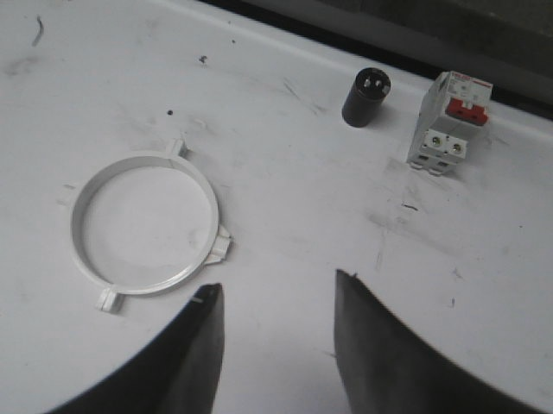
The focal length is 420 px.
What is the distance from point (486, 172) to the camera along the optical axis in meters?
0.395

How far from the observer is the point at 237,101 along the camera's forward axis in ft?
1.313

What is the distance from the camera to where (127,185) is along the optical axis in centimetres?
36.7

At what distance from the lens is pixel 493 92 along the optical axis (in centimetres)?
41.9

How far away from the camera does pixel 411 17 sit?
356 mm

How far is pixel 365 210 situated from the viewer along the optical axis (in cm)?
37.5

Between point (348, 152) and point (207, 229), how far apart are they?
0.480ft

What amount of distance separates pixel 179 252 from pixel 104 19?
9.56 inches

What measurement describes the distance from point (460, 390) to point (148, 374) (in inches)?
1.97

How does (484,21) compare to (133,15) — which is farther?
(133,15)

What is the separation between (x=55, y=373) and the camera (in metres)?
0.317

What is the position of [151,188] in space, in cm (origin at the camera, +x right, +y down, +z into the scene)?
(-10.5, -0.7, 36.8)

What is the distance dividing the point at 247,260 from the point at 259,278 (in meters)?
0.018

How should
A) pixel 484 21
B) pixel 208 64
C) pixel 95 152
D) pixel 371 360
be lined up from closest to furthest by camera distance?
1. pixel 371 360
2. pixel 484 21
3. pixel 95 152
4. pixel 208 64

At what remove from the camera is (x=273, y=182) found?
37.8 centimetres

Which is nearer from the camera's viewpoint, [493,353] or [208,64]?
[493,353]

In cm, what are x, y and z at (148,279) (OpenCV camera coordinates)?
(-10.1, 6.6, 34.3)

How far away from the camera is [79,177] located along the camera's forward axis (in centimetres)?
36.6

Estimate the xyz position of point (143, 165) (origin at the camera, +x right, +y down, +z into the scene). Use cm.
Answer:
(-11.2, -2.8, 36.9)

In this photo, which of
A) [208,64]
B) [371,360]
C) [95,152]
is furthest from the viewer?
[208,64]

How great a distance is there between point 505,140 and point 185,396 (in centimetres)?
41.6

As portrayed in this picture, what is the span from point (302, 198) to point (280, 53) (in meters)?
0.150

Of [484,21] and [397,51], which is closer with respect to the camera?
[484,21]
